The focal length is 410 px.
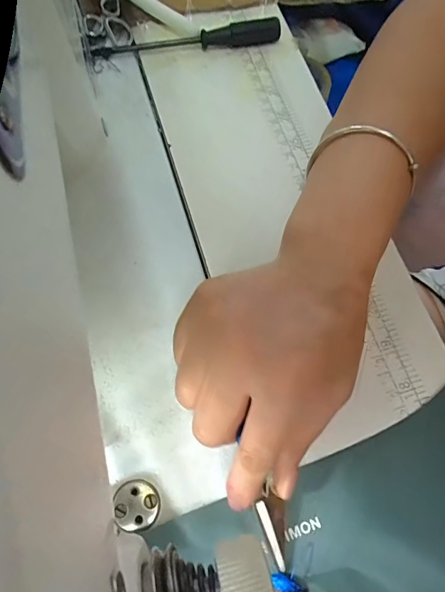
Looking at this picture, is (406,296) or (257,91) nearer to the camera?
(406,296)

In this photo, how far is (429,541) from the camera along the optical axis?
21.3 cm

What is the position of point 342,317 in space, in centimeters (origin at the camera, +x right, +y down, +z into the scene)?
(5.4, 1.0, 18.7)

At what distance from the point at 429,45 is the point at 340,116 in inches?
2.59

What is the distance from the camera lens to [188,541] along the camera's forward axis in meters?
0.206

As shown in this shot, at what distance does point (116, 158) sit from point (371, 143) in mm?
166

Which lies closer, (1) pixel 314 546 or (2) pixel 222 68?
(1) pixel 314 546

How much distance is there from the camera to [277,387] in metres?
0.174

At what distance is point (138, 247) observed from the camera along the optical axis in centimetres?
26.8

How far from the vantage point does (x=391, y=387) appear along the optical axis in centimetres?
23.8

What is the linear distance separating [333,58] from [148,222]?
0.503 m

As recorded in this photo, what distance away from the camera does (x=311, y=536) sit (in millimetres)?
212

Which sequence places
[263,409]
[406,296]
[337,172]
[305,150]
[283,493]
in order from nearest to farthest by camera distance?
[263,409]
[283,493]
[337,172]
[406,296]
[305,150]

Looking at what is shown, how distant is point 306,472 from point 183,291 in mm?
124

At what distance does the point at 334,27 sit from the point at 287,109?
37.7cm

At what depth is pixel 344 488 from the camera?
0.722ft

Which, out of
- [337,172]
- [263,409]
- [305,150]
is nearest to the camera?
[263,409]

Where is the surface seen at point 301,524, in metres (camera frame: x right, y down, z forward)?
(0.041, 0.118, 0.214)

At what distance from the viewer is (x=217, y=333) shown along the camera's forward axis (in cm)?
18.5

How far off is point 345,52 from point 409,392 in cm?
54.9

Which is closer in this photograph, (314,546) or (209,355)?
(209,355)

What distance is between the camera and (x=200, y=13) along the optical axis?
0.331m

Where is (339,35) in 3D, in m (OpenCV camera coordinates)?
(0.161, -0.360, 0.571)
